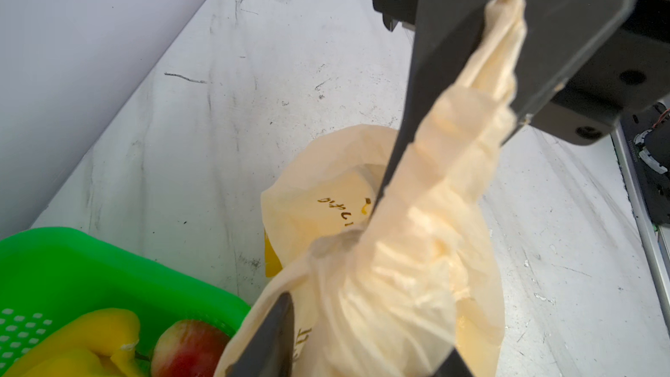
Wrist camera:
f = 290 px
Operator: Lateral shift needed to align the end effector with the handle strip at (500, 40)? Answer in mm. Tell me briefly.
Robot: Approximately 32mm right.
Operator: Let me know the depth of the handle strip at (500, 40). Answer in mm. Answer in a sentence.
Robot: I'd estimate 61mm.
